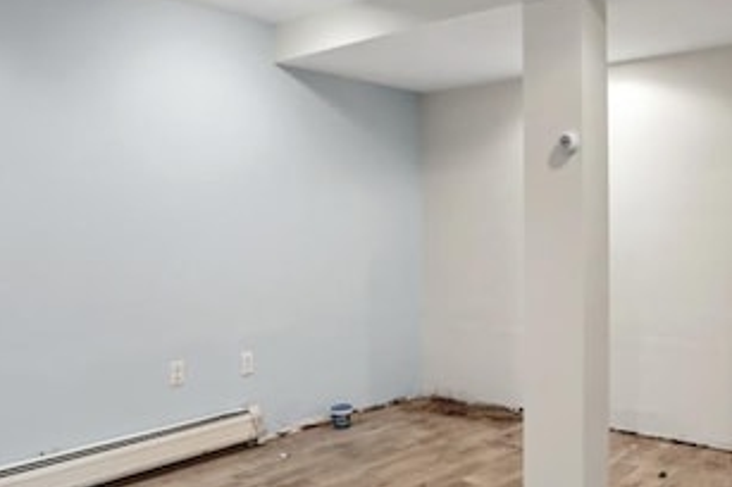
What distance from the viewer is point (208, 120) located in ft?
13.4

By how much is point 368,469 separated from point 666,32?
267 centimetres

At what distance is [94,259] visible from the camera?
371cm

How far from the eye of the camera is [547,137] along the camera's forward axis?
294cm

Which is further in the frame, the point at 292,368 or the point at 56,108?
the point at 292,368

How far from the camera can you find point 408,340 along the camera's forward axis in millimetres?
5243

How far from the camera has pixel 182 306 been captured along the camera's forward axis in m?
4.04

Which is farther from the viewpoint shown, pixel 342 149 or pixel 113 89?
pixel 342 149

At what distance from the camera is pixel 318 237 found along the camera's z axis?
15.3 ft

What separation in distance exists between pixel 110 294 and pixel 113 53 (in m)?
1.18

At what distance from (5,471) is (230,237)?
1490 mm

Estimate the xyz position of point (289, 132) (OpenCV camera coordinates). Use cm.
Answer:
(-44, -68, 448)

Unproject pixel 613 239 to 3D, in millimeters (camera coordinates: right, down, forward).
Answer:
(1498, -22, 4213)

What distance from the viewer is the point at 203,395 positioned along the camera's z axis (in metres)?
4.13

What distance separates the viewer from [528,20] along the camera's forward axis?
303 cm

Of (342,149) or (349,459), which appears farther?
(342,149)

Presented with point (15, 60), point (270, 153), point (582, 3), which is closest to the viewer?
point (582, 3)

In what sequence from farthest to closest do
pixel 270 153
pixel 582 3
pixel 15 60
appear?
pixel 270 153 > pixel 15 60 > pixel 582 3

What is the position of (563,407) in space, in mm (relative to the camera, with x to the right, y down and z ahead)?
(821, 667, 2947)

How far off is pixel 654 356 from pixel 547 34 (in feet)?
6.87

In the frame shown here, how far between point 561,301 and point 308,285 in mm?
2044

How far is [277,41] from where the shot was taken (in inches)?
171

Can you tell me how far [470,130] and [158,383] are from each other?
252 centimetres
